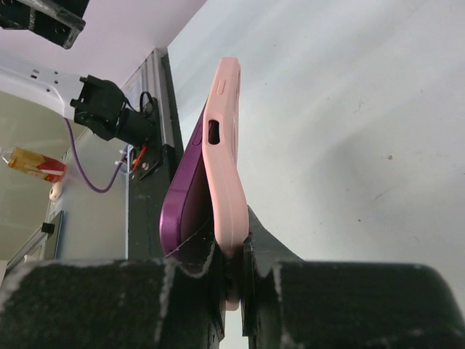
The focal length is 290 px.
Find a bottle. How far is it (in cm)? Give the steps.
Position in the image: (44, 167)
Opposite edges: (28, 173), (35, 153)
Size in the image = sqrt((35 - 28)^2 + (173 - 153)^2) = 21 px
True size: about 6.5 cm
Depth = focal length * true size / size in the image = 290 * 6.5 / 21 = 89.8 cm
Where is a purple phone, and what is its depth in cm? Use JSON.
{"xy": [186, 209], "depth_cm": 10.8}
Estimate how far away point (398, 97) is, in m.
0.266
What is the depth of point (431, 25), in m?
0.269
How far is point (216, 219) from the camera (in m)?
0.094
